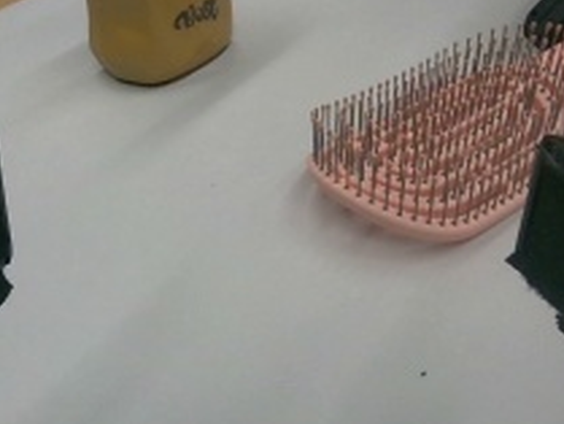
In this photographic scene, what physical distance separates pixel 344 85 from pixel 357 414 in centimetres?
18.3

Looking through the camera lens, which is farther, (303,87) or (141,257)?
(303,87)

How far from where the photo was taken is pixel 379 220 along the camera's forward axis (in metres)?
0.21

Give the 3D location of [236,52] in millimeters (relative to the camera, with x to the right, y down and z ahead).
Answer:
(-27, -94, 340)

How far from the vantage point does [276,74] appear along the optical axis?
317mm

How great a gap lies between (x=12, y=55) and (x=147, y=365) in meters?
0.27

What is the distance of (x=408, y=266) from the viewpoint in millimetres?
208

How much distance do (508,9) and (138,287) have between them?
28.1cm

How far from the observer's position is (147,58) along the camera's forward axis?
0.987 ft

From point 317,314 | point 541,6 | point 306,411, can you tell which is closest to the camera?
point 306,411

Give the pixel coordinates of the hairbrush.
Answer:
[462, 130]

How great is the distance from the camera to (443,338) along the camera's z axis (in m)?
0.18

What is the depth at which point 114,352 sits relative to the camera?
18.5 centimetres

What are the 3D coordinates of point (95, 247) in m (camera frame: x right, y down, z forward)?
(-0.072, 0.014, 0.222)

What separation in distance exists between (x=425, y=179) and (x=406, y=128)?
3.4 cm

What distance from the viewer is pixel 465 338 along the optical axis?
184 mm

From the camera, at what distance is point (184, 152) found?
267 millimetres

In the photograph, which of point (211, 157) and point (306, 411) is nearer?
point (306, 411)
